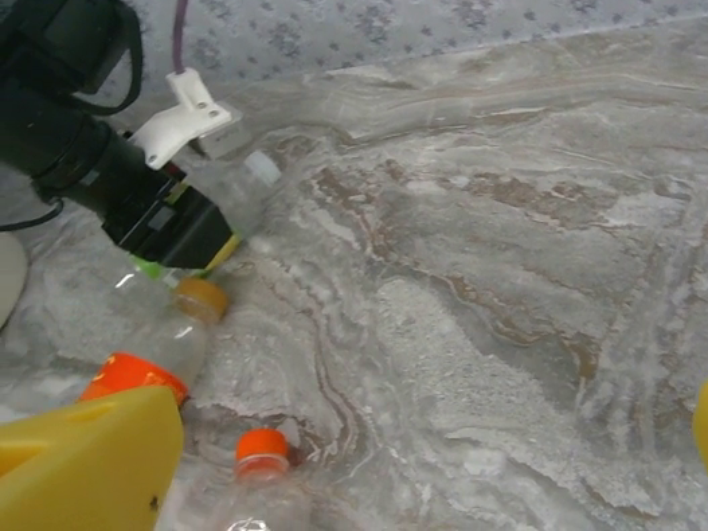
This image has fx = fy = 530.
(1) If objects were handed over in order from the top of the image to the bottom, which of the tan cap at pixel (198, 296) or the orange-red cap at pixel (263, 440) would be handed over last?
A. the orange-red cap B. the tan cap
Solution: A.
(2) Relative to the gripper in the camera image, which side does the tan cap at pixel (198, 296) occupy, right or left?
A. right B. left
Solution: B.
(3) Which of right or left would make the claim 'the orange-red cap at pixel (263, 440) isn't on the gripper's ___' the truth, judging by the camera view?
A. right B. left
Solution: A.
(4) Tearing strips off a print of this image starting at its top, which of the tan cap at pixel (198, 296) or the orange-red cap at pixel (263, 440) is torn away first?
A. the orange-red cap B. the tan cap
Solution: B.
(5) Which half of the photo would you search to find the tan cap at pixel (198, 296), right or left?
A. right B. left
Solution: B.
